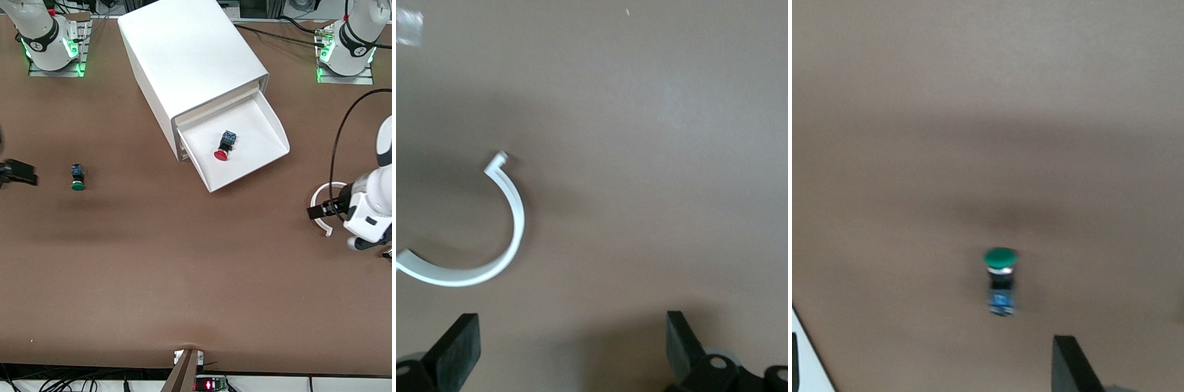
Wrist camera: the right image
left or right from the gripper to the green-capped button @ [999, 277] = right
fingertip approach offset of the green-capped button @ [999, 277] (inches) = 13.6
